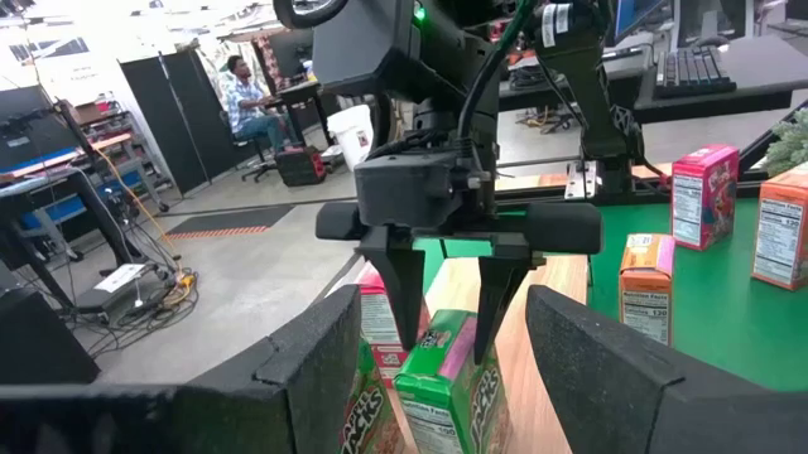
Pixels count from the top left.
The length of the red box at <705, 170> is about 0.135 metres.
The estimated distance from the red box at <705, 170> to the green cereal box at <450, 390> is 0.462 metres.
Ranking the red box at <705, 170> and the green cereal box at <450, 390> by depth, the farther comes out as the red box.
